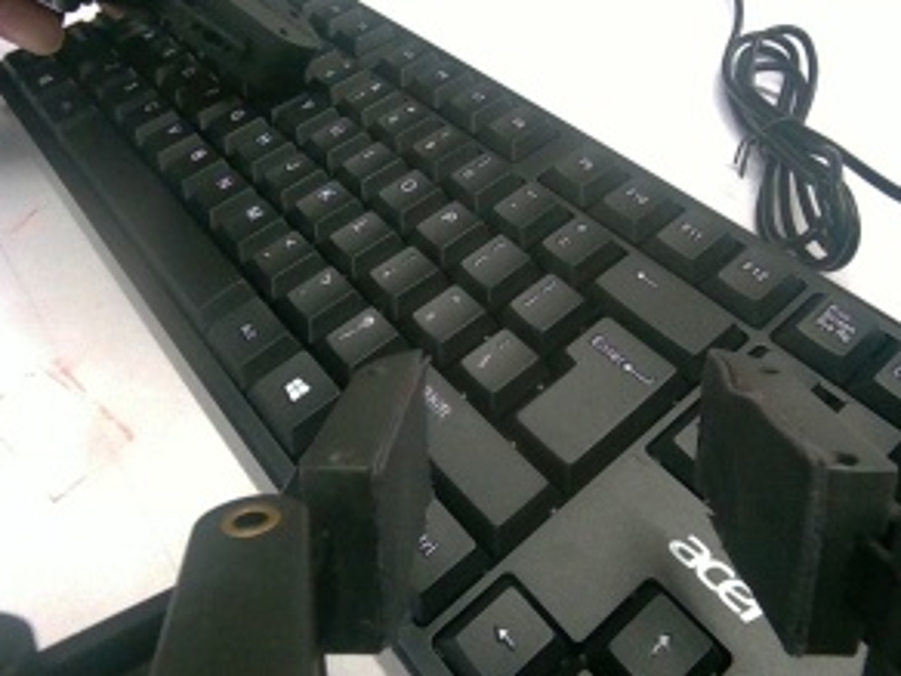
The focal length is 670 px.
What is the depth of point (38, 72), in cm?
24.8
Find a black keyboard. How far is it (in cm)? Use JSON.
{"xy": [362, 220], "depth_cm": 18.0}
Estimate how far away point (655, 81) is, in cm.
24.5
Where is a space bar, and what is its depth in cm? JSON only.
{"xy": [195, 270], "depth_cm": 17.8}
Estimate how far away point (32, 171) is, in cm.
24.2
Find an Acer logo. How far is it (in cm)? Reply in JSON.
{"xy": [689, 550], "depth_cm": 12.6}
